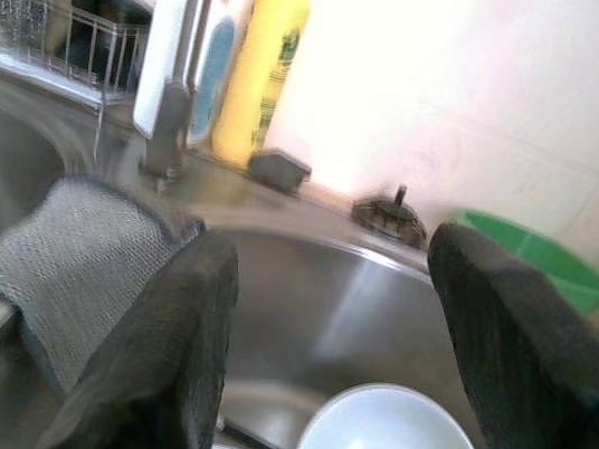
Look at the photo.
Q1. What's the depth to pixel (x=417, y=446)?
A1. About 32.7 centimetres.

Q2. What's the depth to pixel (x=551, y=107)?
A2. About 40.2 centimetres.

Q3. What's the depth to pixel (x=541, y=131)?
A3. About 41.0 centimetres.

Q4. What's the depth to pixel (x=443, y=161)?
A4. About 43.0 centimetres.

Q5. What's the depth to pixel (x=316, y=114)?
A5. About 42.8 centimetres.

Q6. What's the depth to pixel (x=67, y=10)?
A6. About 36.0 centimetres.

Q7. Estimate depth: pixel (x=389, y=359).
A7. Pixel (x=389, y=359) sits about 37.0 centimetres away.

